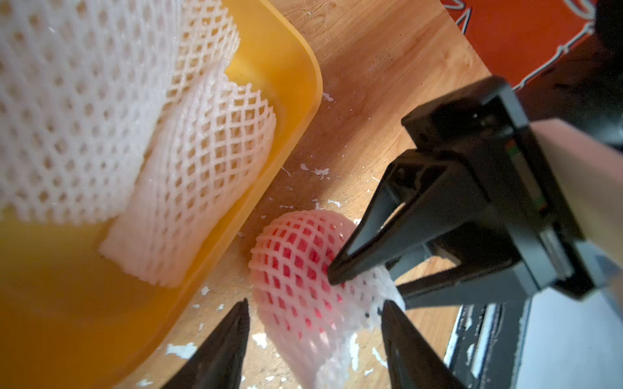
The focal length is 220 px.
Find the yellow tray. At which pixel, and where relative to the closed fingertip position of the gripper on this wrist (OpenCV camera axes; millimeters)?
(289,67), offset (-23, -150, 96)

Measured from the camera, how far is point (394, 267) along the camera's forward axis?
13.7 centimetres

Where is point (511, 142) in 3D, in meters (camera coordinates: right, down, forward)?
(0.073, -0.016, 0.081)

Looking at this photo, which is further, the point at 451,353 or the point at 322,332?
the point at 451,353

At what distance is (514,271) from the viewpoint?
9.1 cm

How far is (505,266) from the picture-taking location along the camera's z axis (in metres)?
0.09

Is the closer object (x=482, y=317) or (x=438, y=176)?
(x=438, y=176)

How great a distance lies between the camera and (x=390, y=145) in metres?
0.28

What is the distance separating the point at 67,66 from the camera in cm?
9.0

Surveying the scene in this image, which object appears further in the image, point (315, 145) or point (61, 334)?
point (315, 145)

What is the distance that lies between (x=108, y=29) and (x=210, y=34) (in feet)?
0.27

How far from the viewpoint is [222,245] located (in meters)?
0.12

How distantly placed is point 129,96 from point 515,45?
0.69 meters

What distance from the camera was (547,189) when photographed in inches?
3.25

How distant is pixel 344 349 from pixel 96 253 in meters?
0.17

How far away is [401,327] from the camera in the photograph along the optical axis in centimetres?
7.6

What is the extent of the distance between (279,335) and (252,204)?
0.07 metres

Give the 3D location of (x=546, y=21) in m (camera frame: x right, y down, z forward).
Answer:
(0.452, -0.305, 0.426)
